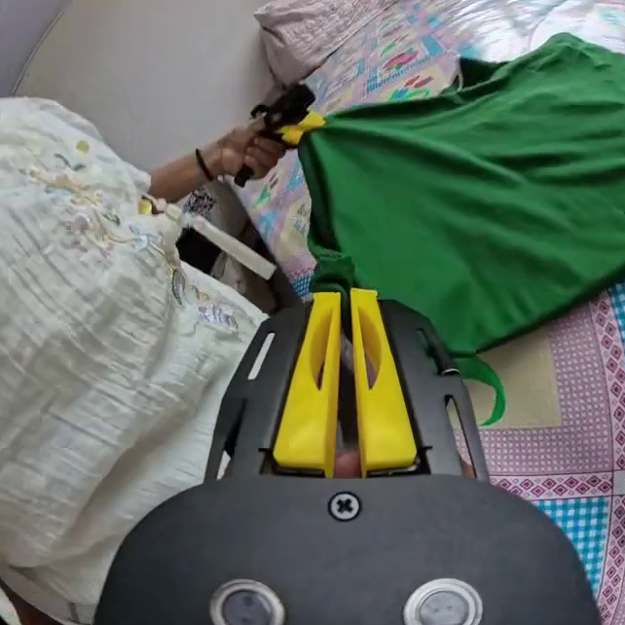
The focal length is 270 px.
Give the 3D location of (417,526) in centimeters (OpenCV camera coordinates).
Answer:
(1.8, 4.2, 4.1)

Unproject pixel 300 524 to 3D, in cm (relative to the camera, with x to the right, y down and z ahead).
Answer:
(-0.4, 4.1, 4.5)

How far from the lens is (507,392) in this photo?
177 mm

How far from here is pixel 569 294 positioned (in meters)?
0.150

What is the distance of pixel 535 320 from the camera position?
169 millimetres

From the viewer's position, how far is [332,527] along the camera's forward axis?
0.144 ft

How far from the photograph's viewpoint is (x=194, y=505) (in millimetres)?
49

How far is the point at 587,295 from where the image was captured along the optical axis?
5.51 inches

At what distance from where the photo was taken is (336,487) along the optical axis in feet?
0.165

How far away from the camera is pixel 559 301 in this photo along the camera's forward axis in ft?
0.514

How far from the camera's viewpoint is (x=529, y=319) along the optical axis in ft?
0.567
